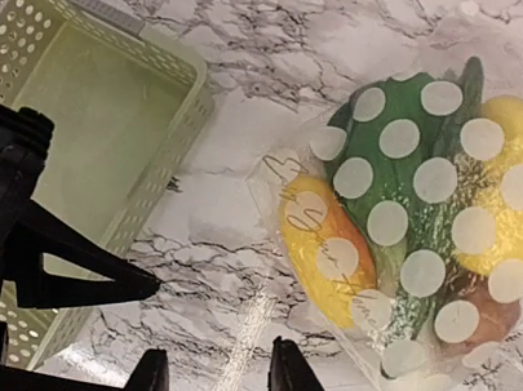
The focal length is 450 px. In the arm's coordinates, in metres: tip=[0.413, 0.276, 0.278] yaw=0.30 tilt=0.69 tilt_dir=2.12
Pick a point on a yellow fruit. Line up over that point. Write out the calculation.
Yellow fruit: pixel (327, 248)
Where the gripper would land: (276, 271)
Error right in the image ~ 0.037 m
Error up in the image ~ 0.021 m
Image right, in the arm's axes = (cos(yaw), sin(yaw)) = (cos(0.30), sin(0.30)) = (0.955, 0.296)
Image up, in the arm's axes = (-sin(yaw), cos(yaw)) = (-0.296, 0.955)
Move = error right * image right + error up * image up = 0.037 * (0.955, 0.296) + 0.021 * (-0.296, 0.955) = (0.029, 0.031) m
Goal = tip + move = (0.413, 0.276) + (0.029, 0.031) = (0.442, 0.307) m
Distance to move = sqrt(0.029**2 + 0.031**2) = 0.042 m
Lined up already (within 0.02 m)? 0.042 >= 0.02, so no
